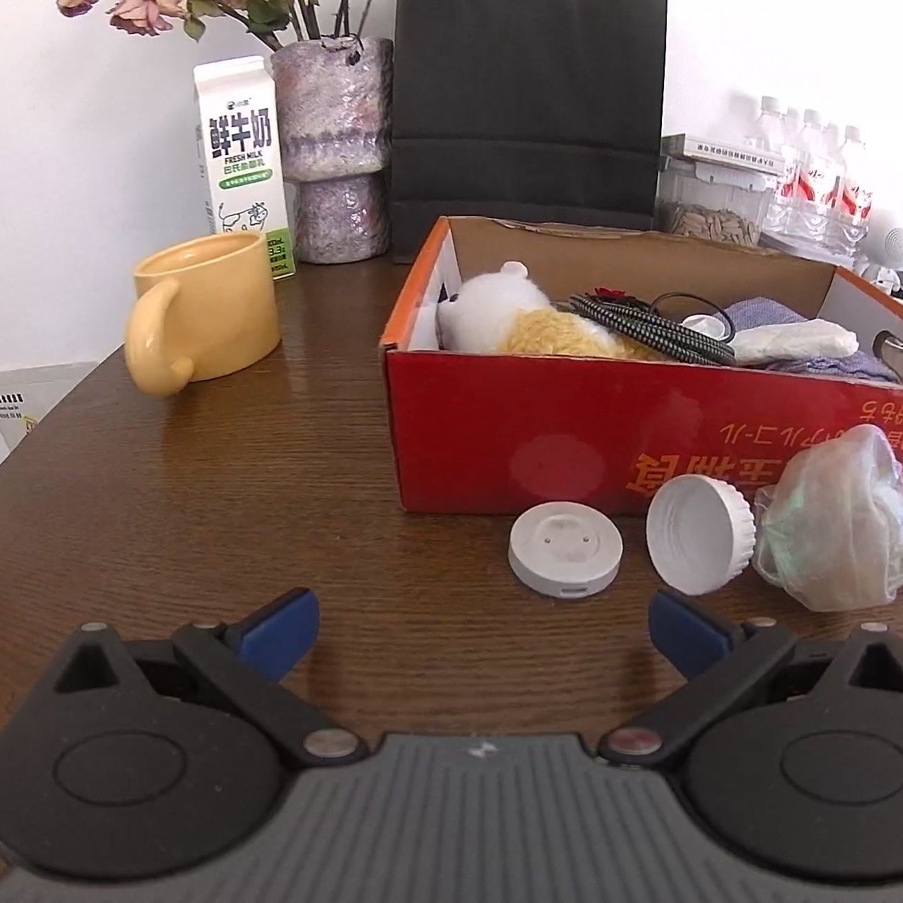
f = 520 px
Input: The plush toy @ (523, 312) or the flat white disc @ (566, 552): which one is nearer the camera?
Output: the flat white disc
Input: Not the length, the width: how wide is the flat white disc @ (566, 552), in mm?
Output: roughly 40 mm
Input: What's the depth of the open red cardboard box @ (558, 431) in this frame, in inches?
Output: roughly 6.9 in
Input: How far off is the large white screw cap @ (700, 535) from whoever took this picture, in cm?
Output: roughly 16.1 cm
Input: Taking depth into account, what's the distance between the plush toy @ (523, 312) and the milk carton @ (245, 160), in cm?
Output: roughly 35.5 cm
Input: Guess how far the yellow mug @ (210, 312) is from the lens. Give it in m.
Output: roughly 0.272 m
